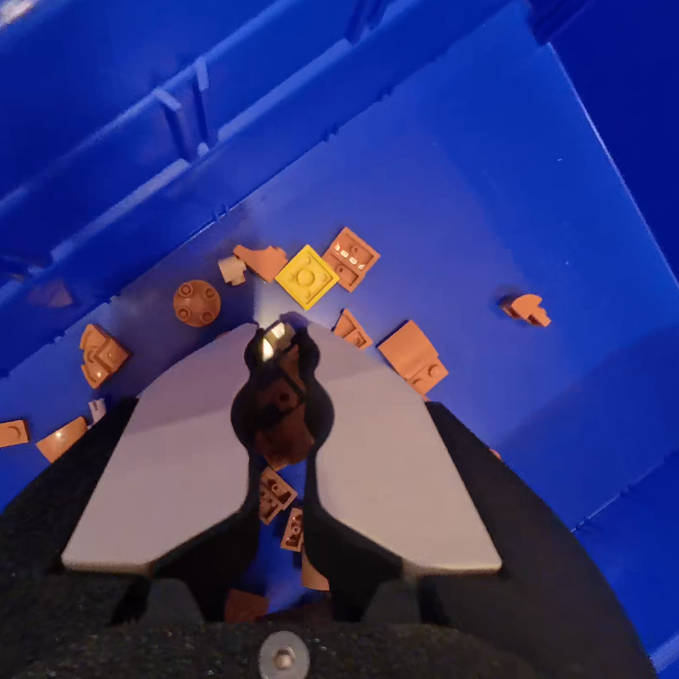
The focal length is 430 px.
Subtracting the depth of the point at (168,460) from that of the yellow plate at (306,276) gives 7.7 cm.
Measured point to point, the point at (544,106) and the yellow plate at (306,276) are 10.7 cm apart.
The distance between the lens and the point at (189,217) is 12.7 cm.
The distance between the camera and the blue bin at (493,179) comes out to 17.1 cm.
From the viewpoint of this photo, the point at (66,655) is 4.4 cm away.
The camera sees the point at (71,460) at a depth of 7.2 cm.
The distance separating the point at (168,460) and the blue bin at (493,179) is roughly 15.2 cm.
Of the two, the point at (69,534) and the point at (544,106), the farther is the point at (544,106).
